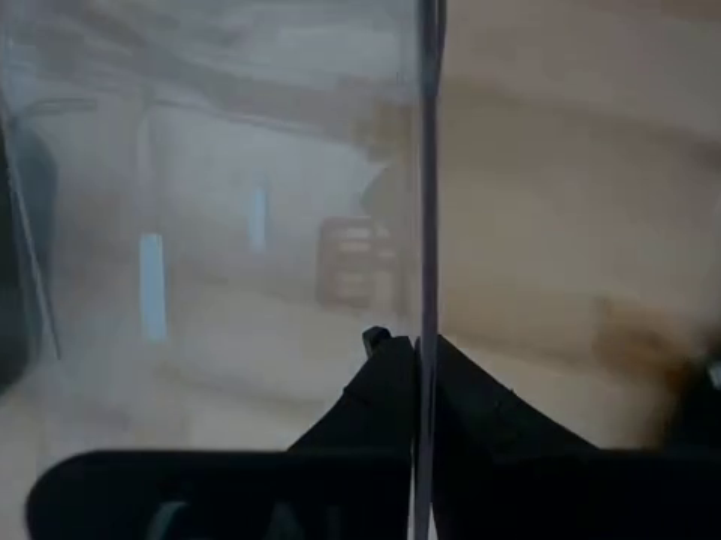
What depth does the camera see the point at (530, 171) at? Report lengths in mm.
The camera sees the point at (530, 171) at a depth of 259 millimeters.
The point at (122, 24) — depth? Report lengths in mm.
The point at (122, 24) appears at a camera distance of 269 millimeters.
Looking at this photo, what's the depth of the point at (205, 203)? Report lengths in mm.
The distance from the camera to the point at (205, 203) is 294 millimeters.
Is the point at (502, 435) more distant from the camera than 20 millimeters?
Yep
